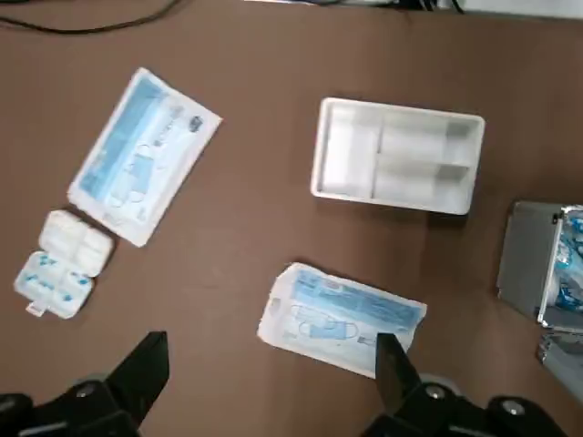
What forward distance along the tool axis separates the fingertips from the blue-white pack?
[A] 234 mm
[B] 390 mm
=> B
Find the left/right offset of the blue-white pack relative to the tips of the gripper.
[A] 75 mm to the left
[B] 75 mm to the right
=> B
